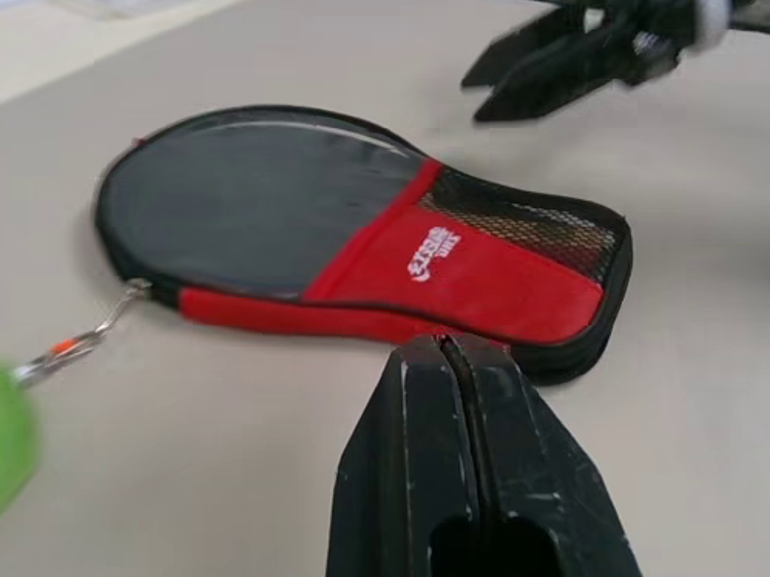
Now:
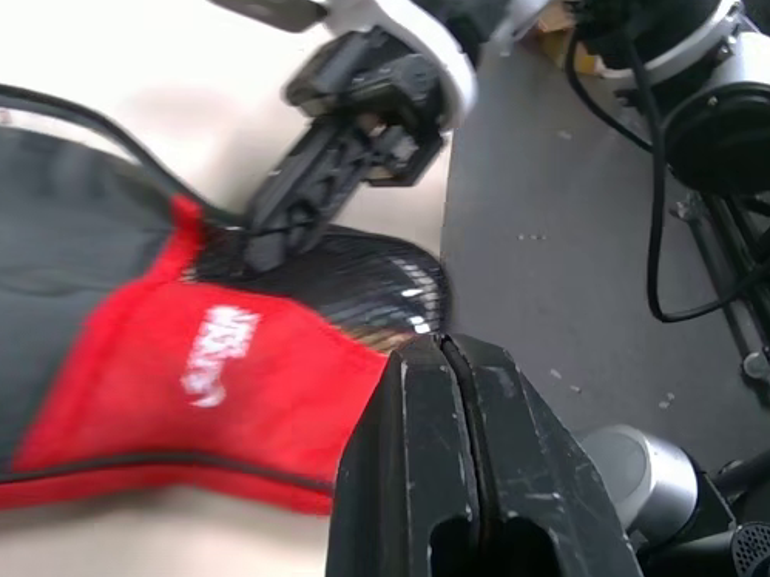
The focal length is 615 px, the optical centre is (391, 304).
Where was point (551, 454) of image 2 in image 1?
on the gripper
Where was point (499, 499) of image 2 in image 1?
on the gripper
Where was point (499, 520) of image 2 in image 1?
on the gripper
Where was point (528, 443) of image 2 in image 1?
on the gripper
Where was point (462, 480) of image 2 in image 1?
on the gripper
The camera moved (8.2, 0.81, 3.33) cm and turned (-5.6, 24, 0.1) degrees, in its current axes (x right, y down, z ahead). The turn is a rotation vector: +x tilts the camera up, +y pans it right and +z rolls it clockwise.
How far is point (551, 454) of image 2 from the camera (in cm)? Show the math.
In image 1: it moves with the camera, so can't triangulate
Depth by eye ≈ 6.7 cm
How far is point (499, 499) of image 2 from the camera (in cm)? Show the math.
In image 1: it moves with the camera, so can't triangulate
Depth by eye ≈ 6.1 cm
